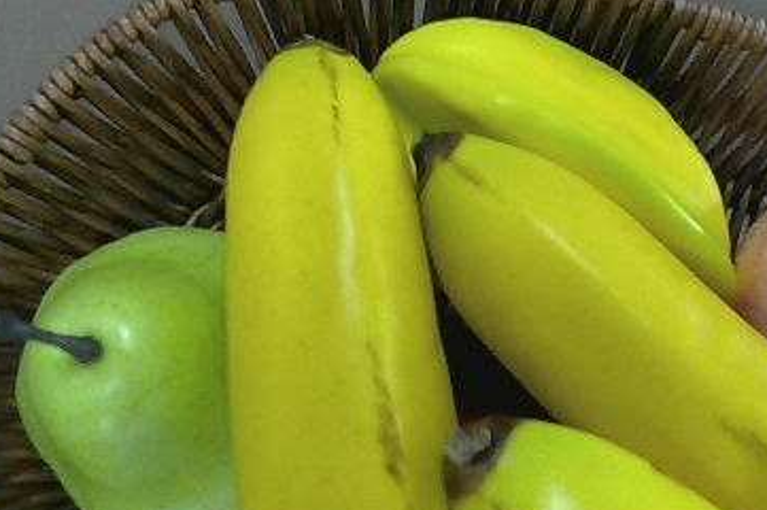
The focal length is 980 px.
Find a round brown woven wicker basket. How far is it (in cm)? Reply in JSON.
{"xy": [115, 147], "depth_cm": 24.7}
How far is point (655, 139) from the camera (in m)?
0.232
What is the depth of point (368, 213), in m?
0.187
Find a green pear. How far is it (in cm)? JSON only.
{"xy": [120, 392], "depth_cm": 17.8}
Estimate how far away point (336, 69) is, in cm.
20.3
